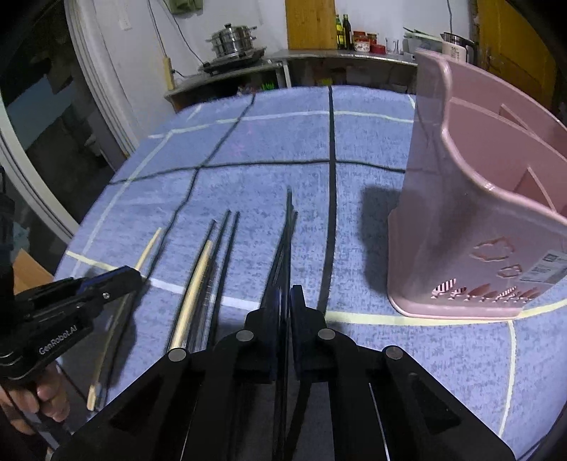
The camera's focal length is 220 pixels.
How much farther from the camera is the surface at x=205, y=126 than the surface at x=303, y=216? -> Roughly 155 millimeters.
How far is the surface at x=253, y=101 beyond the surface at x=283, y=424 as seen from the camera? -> Roughly 270 millimeters.
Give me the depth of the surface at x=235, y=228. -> Roughly 176 millimeters.
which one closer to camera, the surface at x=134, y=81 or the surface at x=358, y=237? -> The surface at x=358, y=237.
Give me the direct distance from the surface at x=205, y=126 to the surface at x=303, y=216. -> Roughly 278 millimeters.
